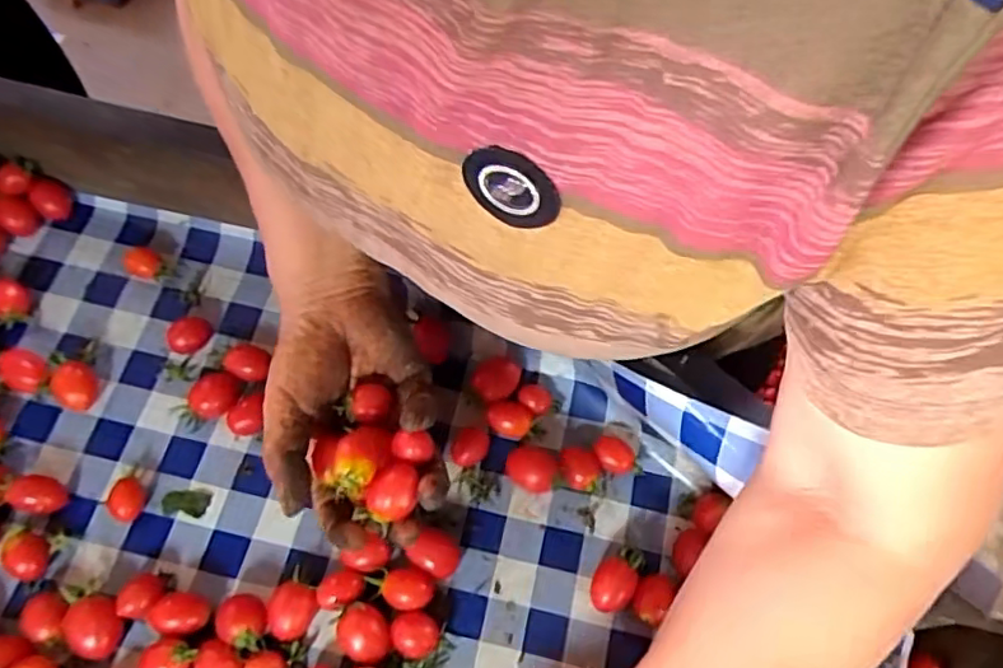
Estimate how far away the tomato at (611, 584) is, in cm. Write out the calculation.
Edge pixels: (614, 555), (614, 612)
Real size ≈ 3.3 cm
Size in the image = 612 − 555 = 57 px
Focal length ≈ 730 px
Depth = focal length × real size / size in the image = 730 × 3.3 / 57 = 42.3 cm
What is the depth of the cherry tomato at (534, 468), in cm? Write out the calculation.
Edge pixels: (504, 469), (558, 469)
Real size ≈ 3.3 cm
Size in the image = 558 − 504 = 54 px
Depth = focal length × real size / size in the image = 730 × 3.3 / 54 = 44.6 cm
